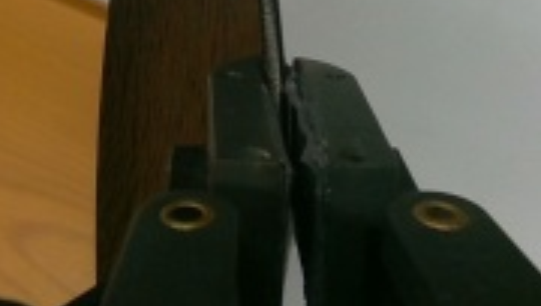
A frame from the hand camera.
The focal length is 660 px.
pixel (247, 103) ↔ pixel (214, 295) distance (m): 0.039
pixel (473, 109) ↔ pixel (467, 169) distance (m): 0.027
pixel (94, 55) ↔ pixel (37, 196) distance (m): 0.077
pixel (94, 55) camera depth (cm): 32.9
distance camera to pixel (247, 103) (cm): 9.6
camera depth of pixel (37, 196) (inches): 12.8
